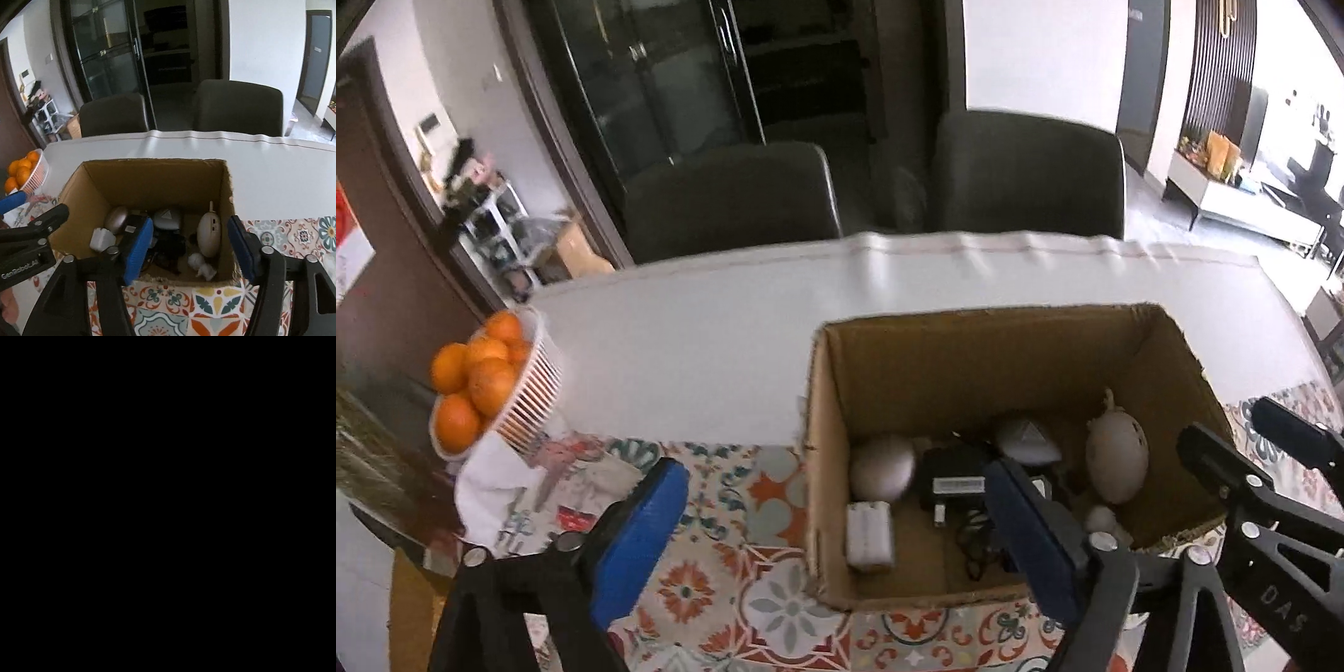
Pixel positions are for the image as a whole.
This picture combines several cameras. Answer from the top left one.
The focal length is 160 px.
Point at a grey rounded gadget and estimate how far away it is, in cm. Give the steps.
Position in the image: (168, 218)
Endpoints: (166, 208), (166, 230)
Size in the image = 230 − 208 = 22 px
True size ≈ 3.7 cm
Depth = focal length × true size ÷ size in the image = 160 × 3.7 ÷ 22 = 26.9 cm
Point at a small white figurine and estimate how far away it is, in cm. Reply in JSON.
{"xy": [203, 266], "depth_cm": 22.2}
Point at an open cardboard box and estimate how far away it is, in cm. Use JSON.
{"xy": [84, 188], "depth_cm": 23.1}
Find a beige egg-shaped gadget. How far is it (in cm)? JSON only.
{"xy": [209, 233], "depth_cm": 21.1}
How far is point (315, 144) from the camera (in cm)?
44.1
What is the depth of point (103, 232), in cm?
24.2
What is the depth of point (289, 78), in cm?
92.0
